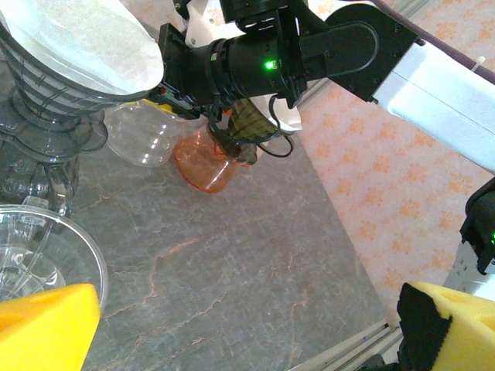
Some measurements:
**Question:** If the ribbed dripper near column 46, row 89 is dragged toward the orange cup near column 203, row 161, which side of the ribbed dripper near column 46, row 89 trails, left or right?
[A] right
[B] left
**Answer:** B

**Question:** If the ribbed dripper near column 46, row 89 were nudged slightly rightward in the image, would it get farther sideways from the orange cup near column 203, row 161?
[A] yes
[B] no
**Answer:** B

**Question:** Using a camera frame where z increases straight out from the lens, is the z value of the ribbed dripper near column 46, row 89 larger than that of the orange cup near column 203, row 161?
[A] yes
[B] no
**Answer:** B

